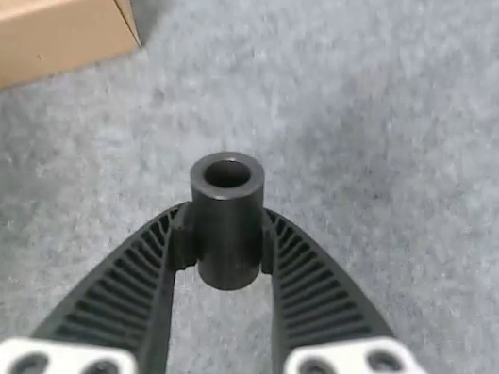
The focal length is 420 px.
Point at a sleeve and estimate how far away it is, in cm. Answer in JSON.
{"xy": [226, 216], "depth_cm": 11.3}
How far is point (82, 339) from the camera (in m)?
0.079
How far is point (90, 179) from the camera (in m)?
0.291
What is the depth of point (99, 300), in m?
0.090
